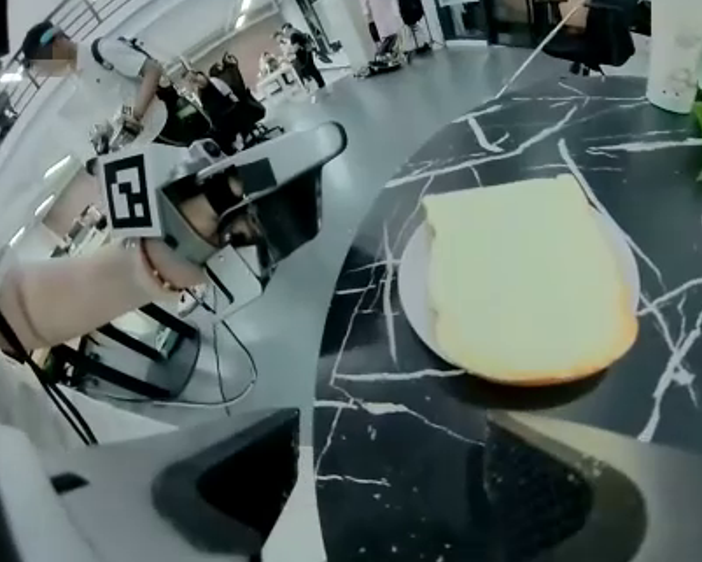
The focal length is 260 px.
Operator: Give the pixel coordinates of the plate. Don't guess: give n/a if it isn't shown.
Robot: <410, 300>
